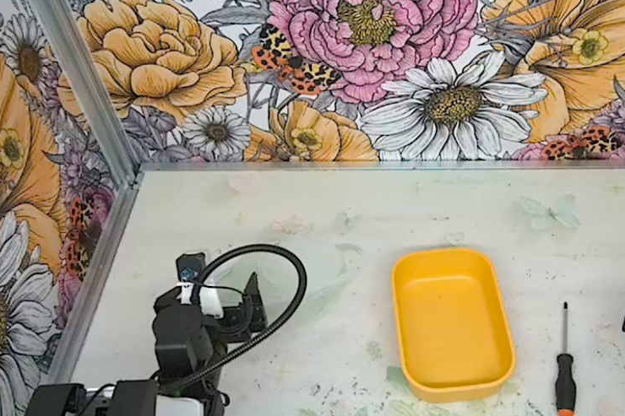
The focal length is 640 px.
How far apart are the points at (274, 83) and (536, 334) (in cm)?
62.3
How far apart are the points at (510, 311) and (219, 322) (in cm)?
45.1
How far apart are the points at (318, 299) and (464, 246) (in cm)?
27.1
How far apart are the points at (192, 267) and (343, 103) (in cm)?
48.8
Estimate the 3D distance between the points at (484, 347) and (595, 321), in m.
0.192
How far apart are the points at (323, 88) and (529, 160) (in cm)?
43.2
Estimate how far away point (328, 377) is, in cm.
95.9
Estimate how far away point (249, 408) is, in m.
0.926
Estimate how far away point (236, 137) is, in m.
1.233
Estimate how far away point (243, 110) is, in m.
1.191
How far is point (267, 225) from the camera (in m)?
1.150
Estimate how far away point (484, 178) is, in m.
1.234
